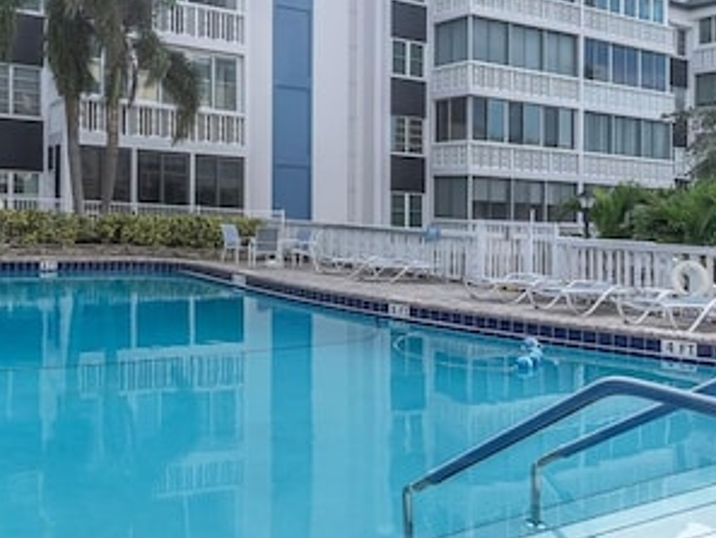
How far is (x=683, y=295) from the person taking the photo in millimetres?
10559

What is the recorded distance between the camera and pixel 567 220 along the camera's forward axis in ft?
96.0

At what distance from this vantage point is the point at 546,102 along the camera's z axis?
28.5 meters

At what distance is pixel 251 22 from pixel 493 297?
12.9m

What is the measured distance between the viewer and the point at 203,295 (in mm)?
15028

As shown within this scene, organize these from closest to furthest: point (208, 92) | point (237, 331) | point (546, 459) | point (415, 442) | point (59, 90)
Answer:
point (546, 459)
point (415, 442)
point (237, 331)
point (59, 90)
point (208, 92)

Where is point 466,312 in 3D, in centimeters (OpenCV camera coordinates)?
(133, 52, 1146)

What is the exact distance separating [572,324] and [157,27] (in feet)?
43.6

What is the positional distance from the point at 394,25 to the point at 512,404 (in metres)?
20.4

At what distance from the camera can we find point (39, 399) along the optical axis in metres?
7.26

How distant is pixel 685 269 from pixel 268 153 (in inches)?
566

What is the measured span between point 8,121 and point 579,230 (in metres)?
14.7

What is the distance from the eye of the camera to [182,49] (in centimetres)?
2081

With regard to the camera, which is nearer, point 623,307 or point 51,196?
point 623,307

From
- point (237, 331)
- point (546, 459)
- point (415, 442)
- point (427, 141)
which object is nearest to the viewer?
point (546, 459)

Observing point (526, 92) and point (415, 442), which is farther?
point (526, 92)

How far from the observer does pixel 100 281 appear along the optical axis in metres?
16.2

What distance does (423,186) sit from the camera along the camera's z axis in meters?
27.4

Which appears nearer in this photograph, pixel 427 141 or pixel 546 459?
pixel 546 459

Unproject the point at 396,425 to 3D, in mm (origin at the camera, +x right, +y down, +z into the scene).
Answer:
(271, 1181, 6985)

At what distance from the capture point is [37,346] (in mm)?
9567

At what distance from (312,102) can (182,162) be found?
16.3 feet

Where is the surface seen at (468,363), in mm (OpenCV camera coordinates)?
(1129, 962, 9616)
